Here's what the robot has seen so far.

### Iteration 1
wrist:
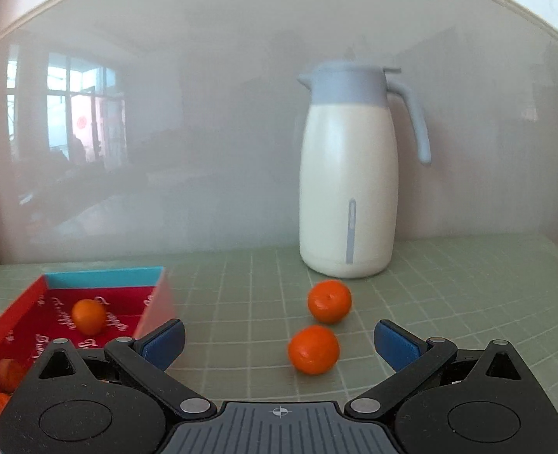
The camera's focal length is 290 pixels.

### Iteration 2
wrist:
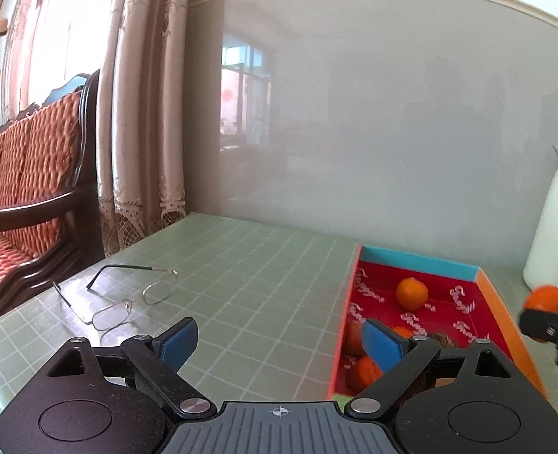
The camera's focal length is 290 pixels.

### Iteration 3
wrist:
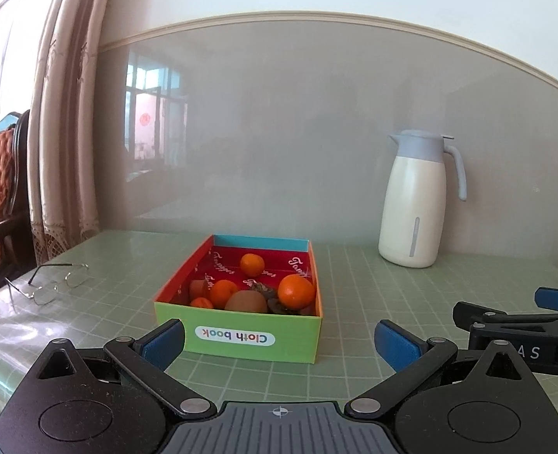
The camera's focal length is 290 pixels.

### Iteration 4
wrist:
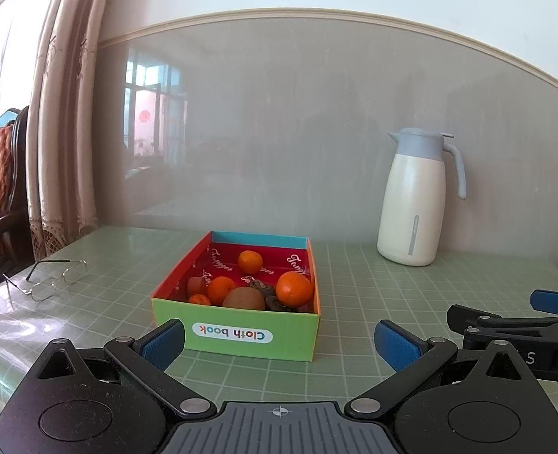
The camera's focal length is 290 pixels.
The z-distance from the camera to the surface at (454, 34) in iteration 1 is 0.37 m.
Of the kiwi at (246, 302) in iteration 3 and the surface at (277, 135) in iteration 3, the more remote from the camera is the surface at (277, 135) in iteration 3.
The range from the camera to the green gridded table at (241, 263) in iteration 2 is 0.41 m.
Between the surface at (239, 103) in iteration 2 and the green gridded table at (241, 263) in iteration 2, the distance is 0.35 m.
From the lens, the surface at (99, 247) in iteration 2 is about 0.64 m away.
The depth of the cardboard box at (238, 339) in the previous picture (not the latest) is 0.26 m.
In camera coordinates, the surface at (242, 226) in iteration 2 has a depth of 0.55 m.
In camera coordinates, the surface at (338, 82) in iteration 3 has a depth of 0.58 m.
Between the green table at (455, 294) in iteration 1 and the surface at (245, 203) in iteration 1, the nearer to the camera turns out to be the green table at (455, 294) in iteration 1.
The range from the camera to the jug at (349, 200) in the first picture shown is 0.32 m.
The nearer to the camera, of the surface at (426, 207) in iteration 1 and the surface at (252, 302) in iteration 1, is the surface at (252, 302) in iteration 1.
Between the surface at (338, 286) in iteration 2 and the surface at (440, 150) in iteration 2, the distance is 0.31 m.
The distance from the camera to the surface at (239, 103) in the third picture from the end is 0.57 m.
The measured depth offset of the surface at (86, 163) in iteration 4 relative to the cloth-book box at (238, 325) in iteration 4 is 0.38 m.
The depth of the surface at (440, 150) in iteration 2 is 0.45 m.
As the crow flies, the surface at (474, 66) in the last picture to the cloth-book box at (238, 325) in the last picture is 0.75 m.
